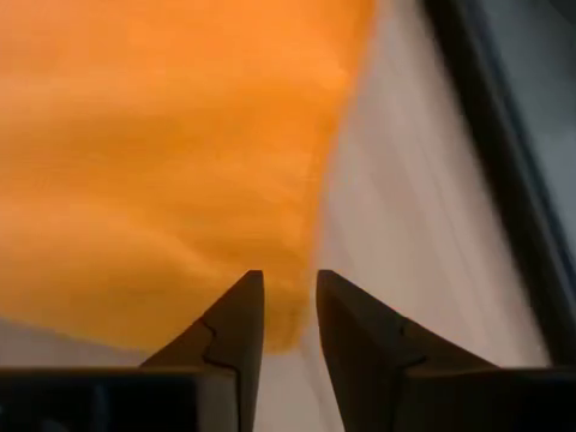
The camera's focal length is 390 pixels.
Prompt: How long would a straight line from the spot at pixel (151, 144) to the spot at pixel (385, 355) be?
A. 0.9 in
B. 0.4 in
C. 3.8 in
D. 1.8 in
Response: C. 3.8 in

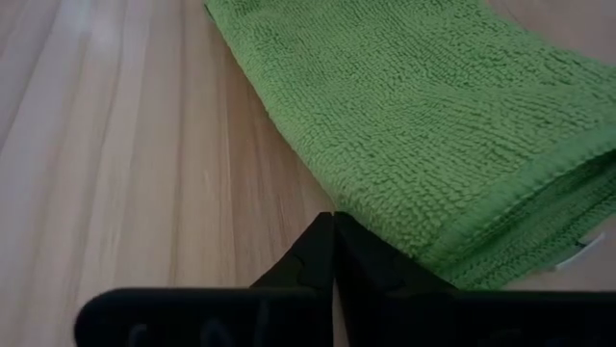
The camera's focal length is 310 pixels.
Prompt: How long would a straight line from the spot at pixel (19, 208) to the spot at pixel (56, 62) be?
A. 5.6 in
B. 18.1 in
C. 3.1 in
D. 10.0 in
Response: C. 3.1 in

